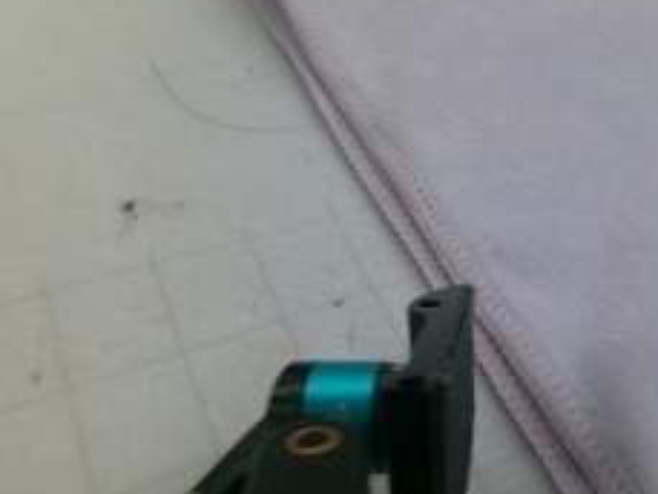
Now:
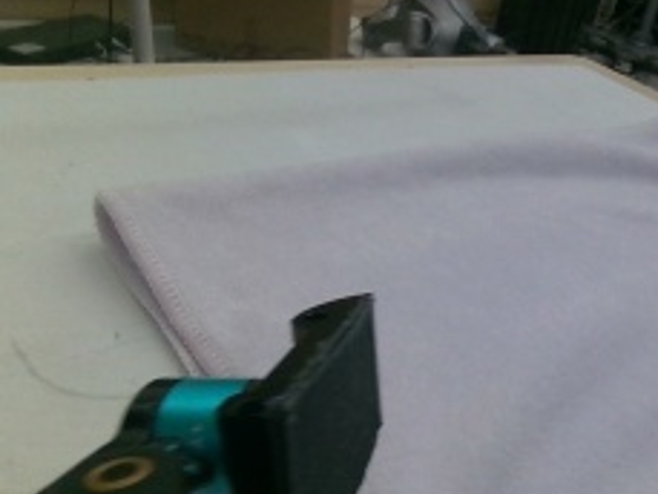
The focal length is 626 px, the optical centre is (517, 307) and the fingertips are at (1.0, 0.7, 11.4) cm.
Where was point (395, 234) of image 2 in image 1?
[548, 0]
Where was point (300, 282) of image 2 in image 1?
[444, 37]
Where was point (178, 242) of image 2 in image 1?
out of view
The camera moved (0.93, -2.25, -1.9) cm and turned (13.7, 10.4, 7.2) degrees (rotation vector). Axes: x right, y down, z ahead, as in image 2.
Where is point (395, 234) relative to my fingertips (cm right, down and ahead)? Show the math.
In image 1: (548, 0)
Lens distortion: small
Without the rotation = (548, 0) rotated by (-13.7, -10.4, -7.2) degrees = (409, 172)
Disparity in y = 172 - 234 = -62 px
Pixels from centre = 172 - 307 = -135 px
Depth = (focal length * move down - pixels from centre * move ahead) / disparity = (626 * (-2.25) - (-135) * (-1.9)) / (-62) = (-1408.5 - 256.5) / (-62) = -1665 / (-62) = 26.9 cm
Right of the camera = (x - centre x) * depth / focal length = (395 - 517) * 26.9 / 626 = -5.2 cm
Down from the camera = (y - centre y) * depth / focal length = (234 - 307) * 26.9 / 626 = -3.1 cm
From the fingertips = (right, down, depth) - fingertips = (-5.2, -3.1, 26.9) - (1.0, 0.7, 11.4) = (-6.2, -3.8, 15.5) cm
Would closing now pinch that exact spot? no
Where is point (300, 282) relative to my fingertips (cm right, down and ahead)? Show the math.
In image 1: (444, 37)
Lens distortion: small
Without the rotation = (444, 37) rotated by (-13.7, -10.4, -7.2) degrees = (310, 211)
Disparity in y = 211 - 282 = -71 px
Pixels from centre = 211 - 307 = -96 px
Depth = (focal length * move down - pixels from centre * move ahead) / disparity = (626 * (-2.25) - (-96) * (-1.9)) / (-71) = (-1408.5 - 182.4) / (-71) = -1590.9 / (-71) = 22.4 cm
Right of the camera = (x - centre x) * depth / focal length = (300 - 517) * 22.4 / 626 = -7.8 cm
Down from the camera = (y - centre y) * depth / focal length = (282 - 307) * 22.4 / 626 = -0.9 cm
From the fingertips = (right, down, depth) - fingertips = (-7.8, -0.9, 22.4) - (1.0, 0.7, 11.4) = (-8.8, -1.6, 11.0) cm
Would closing now pinch that exact spot? no
